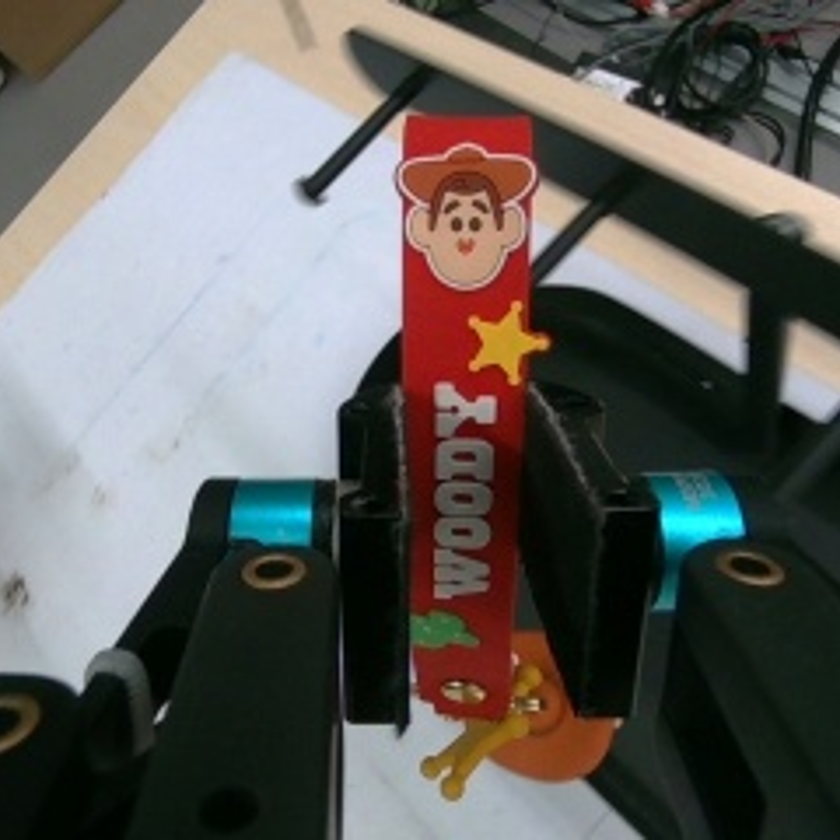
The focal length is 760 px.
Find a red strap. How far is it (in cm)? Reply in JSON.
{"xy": [453, 481], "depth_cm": 10.2}
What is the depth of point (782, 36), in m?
1.080
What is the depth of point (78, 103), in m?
1.641
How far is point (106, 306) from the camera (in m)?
0.478
